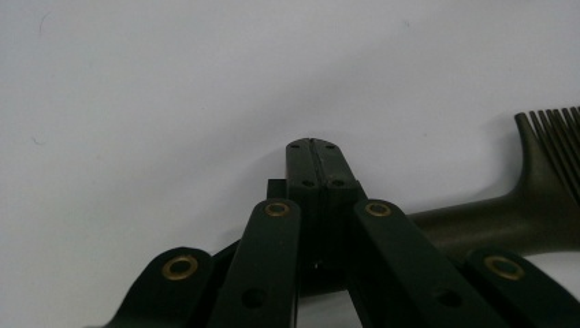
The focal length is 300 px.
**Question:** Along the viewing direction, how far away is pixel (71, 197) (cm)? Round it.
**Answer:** 12

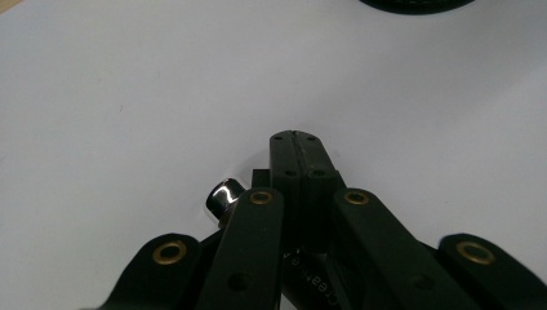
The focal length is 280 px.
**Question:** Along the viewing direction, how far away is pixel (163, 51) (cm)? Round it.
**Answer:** 16

